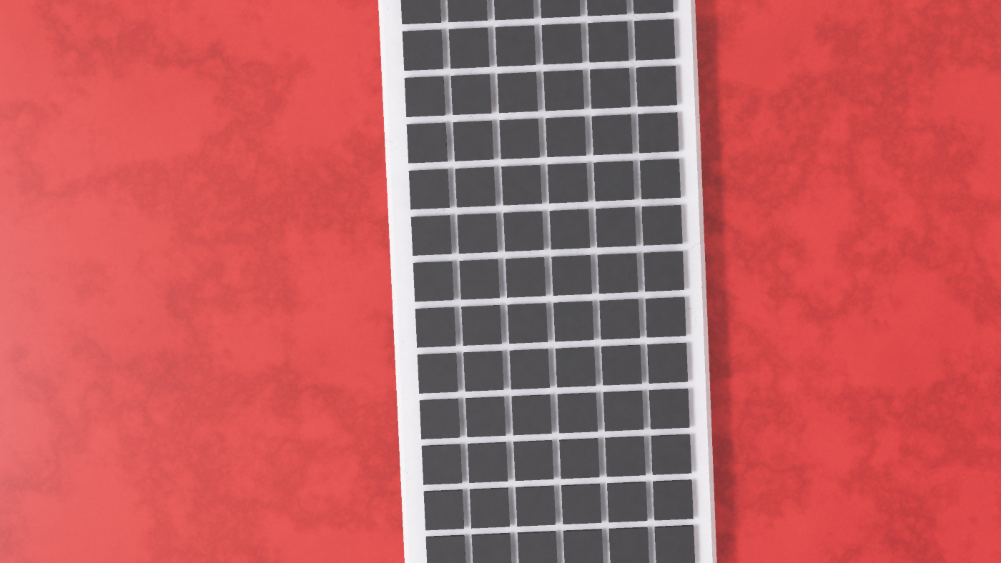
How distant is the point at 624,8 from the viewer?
0.766 meters

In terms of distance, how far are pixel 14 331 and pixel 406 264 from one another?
0.169 m

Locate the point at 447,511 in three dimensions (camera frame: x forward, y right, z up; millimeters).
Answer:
(776, -22, -95)

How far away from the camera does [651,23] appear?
766 millimetres

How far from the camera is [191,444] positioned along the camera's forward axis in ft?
2.599

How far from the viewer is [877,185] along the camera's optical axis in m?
0.786

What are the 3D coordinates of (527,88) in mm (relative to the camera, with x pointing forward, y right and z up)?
(767, 11, 79)

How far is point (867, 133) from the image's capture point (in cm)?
78.5

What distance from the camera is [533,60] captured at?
767 mm

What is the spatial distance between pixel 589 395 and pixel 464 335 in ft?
0.188

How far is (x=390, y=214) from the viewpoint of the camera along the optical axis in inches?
30.48

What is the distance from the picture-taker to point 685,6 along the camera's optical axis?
0.768 meters

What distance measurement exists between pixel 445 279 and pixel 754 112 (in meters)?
0.147

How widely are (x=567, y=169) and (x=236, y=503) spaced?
199mm

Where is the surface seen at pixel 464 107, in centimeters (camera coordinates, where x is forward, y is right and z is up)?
(76.8, -1.5, 7.1)

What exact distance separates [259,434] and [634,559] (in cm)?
16.6

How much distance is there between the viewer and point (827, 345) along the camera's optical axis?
2.589ft

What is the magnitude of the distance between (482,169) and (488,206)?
0.052 feet
